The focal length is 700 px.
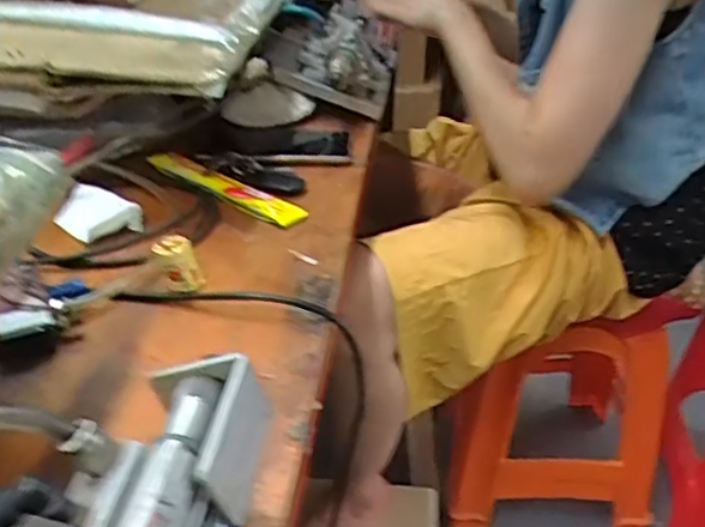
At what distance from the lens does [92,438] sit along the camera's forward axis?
0.885ft

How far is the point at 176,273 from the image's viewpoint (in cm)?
52.7

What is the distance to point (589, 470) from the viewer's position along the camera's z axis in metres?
1.13

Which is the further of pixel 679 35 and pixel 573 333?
pixel 573 333

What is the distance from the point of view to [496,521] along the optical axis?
117.0 cm

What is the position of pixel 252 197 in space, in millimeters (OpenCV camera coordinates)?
(-94, -63, 656)

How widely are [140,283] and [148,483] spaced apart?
295 mm

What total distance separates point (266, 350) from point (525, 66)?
519 millimetres

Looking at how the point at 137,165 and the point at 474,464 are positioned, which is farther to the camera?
the point at 474,464

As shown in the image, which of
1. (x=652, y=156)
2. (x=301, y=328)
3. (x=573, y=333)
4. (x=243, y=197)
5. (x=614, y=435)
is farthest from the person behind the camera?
(x=614, y=435)

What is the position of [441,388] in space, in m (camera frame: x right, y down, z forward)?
(0.107, 0.150, 0.836)

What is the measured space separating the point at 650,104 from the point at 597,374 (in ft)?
2.53

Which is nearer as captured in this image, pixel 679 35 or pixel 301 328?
pixel 301 328

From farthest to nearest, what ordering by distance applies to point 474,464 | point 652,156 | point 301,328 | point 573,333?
1. point 474,464
2. point 573,333
3. point 652,156
4. point 301,328

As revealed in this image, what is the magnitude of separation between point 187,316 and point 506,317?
16.22 inches

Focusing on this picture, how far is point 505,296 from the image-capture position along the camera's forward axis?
788 mm

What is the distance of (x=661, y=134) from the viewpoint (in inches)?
29.17

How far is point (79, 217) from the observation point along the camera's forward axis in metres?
0.63

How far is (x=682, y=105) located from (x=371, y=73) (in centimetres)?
36.6

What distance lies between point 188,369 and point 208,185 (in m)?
0.37

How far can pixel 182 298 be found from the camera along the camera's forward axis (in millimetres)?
522

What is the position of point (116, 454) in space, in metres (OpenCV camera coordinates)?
(-0.093, 0.075, 0.274)

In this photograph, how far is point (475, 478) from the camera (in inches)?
44.90
